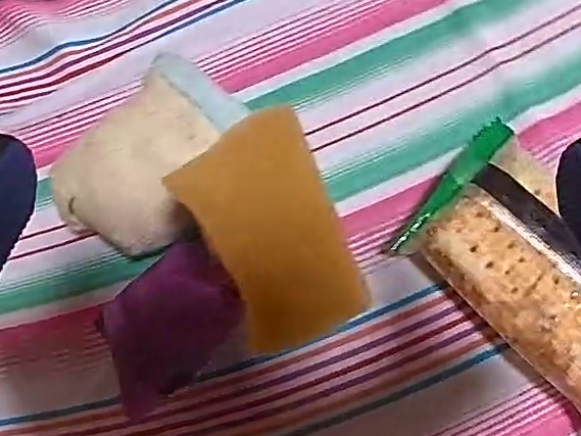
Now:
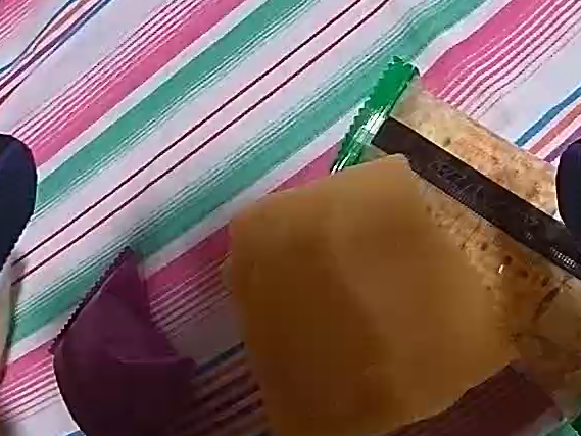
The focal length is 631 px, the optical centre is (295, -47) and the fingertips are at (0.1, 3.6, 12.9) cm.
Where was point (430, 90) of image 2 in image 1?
[525, 148]
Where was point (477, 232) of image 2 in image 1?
[554, 268]
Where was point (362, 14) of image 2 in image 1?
[467, 77]
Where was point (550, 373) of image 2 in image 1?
out of view
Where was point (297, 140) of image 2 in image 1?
[392, 170]
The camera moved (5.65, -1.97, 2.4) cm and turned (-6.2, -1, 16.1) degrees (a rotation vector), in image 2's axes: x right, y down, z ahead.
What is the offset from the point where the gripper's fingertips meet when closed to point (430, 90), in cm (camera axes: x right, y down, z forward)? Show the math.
Match in image 1: (525, 148)
Lens distortion: too large to triangulate
Estimated depth ≈ 18.2 cm
Right of the camera ≈ 4.0 cm
Down from the camera ≈ 4.1 cm
Offset = (right, down, depth) − fingertips = (4.0, 4.1, 18.2) − (0.1, 3.6, 12.9) = (3.9, 0.5, 5.3) cm
If I closed now, would that point be between the fingertips? no
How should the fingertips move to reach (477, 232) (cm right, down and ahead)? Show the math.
Match in image 1: (554, 268)
Lens distortion: too large to triangulate
Estimated depth ≈ 14.8 cm
Right of the camera ≈ 4.7 cm
Down from the camera ≈ 7.3 cm
Offset = (right, down, depth) − fingertips = (4.7, 7.3, 14.8) − (0.1, 3.6, 12.9) = (4.6, 3.7, 1.9) cm
If I closed now, would that point be between the fingertips? no
